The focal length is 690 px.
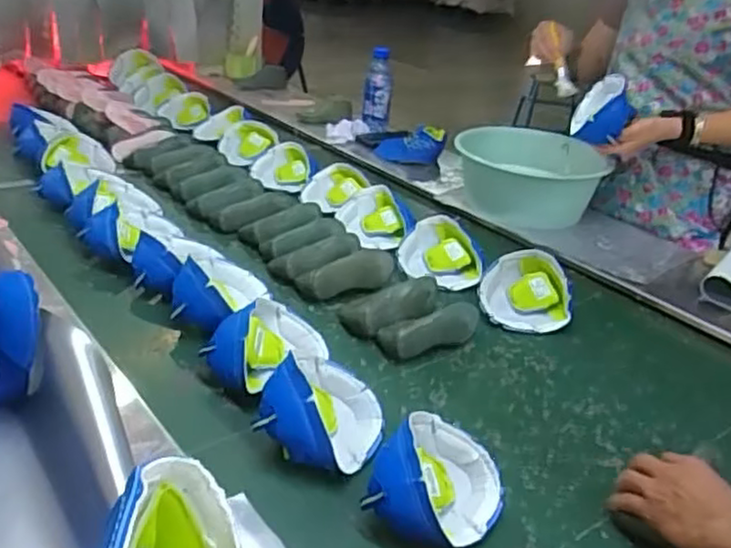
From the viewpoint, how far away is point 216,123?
5.753 ft

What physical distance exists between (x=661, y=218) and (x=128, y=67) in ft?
5.311

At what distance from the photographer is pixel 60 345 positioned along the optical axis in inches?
26.56

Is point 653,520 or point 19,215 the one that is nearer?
point 653,520

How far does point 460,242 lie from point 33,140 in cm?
94.9

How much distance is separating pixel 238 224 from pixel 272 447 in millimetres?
580

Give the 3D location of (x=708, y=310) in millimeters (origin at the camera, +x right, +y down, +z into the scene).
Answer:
(578, 62, 1164)

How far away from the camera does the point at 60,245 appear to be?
3.683 feet

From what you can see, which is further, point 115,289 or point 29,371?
point 115,289

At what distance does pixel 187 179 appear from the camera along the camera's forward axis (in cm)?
135.8

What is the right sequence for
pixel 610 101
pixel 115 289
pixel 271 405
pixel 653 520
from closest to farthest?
1. pixel 653 520
2. pixel 271 405
3. pixel 115 289
4. pixel 610 101

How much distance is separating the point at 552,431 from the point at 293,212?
2.044 ft

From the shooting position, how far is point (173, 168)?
1405mm

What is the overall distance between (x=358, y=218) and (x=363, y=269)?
0.265 meters

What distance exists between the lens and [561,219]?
1.378 metres

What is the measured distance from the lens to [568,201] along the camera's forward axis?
1.369 m

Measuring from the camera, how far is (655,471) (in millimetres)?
697

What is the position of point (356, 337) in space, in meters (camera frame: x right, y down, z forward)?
(-0.012, 0.091, 0.992)

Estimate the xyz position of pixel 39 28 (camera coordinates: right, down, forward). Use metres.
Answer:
(-0.920, -0.694, 1.951)

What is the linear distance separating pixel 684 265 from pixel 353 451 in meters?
0.812

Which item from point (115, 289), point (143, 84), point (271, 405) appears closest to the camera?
point (271, 405)

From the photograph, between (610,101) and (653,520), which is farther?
(610,101)

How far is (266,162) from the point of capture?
151.1 cm
